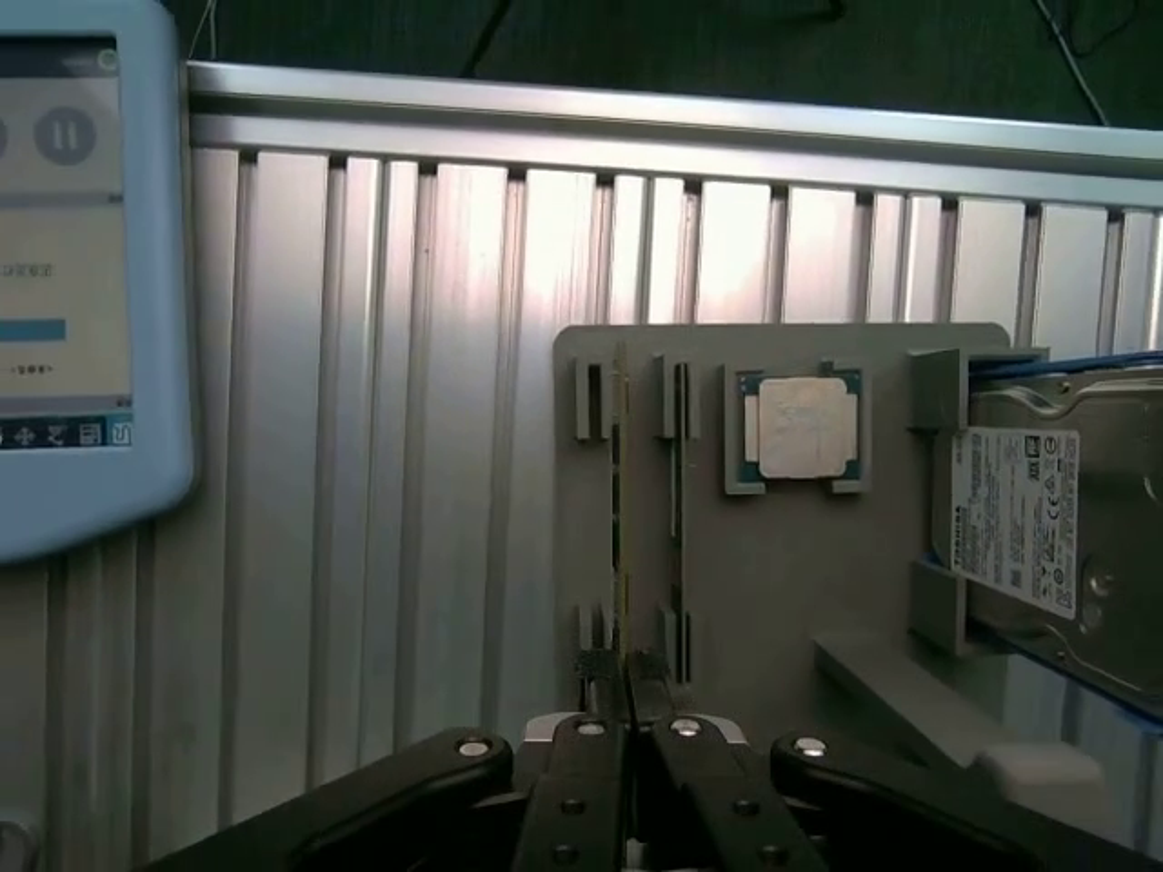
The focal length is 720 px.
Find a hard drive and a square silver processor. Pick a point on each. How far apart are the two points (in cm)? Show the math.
Hard drive: at (1036, 529), depth ~ 24.7 cm
Square silver processor: at (800, 431), depth ~ 30.8 cm
Gap in the image plane ~ 7.3 cm
Depth gap = 30.8 - 24.7 = 6.1 cm
Straight-line distance = sqrt(gap in the image plane**2 + depth gap**2) = sqrt(7.3**2 + 6.1**2) = 9.5 cm
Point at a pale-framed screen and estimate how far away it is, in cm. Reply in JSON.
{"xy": [71, 273], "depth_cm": 28.7}
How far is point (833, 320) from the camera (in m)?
0.33
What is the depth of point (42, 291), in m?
0.29
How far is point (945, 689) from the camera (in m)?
0.26
